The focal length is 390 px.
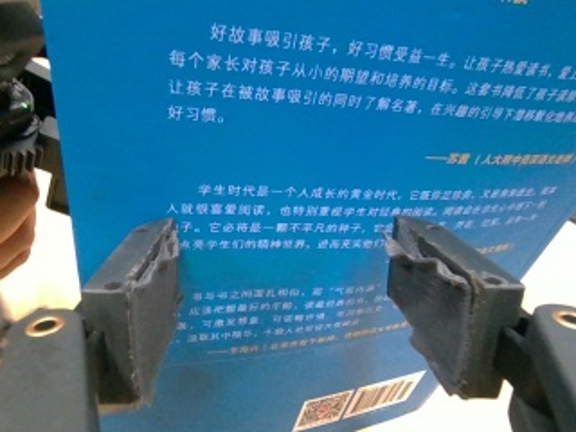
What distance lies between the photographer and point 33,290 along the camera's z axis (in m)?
0.235

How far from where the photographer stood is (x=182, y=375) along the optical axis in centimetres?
14.0

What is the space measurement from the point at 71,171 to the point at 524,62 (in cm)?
11.2

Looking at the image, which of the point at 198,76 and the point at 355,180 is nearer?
the point at 198,76

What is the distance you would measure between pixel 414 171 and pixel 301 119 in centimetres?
3.9

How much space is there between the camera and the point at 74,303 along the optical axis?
0.234 m

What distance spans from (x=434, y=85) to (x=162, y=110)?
0.066 meters

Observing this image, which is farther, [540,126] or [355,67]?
[540,126]

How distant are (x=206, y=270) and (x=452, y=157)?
0.256 ft

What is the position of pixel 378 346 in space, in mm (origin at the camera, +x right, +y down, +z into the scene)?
(37, 54, 165)

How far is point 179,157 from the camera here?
92 millimetres

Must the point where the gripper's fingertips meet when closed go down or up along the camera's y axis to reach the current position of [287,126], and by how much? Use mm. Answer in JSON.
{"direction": "up", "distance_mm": 28}

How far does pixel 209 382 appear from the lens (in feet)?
0.484

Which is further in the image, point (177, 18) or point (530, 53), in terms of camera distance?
point (530, 53)

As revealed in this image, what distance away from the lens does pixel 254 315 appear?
132 mm

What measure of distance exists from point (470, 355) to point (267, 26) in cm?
7.4

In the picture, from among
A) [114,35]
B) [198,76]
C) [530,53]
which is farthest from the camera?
[530,53]

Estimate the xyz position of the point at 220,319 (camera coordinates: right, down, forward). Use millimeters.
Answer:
(-23, 34, 128)

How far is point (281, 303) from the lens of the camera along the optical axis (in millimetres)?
132

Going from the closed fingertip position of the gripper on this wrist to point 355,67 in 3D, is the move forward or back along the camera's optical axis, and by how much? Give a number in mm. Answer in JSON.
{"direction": "back", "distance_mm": 21}

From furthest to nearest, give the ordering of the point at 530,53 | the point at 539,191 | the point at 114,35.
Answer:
the point at 539,191 → the point at 530,53 → the point at 114,35

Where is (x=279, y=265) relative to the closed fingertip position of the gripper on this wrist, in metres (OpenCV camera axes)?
(-0.001, 0.009, 0.009)

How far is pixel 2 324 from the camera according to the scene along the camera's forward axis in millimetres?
94

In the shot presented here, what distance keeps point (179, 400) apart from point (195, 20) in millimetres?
135

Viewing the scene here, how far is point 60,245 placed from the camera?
270mm

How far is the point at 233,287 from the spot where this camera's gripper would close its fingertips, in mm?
24

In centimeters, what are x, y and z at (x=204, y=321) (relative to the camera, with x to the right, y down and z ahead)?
(-2.8, 3.5, 12.7)
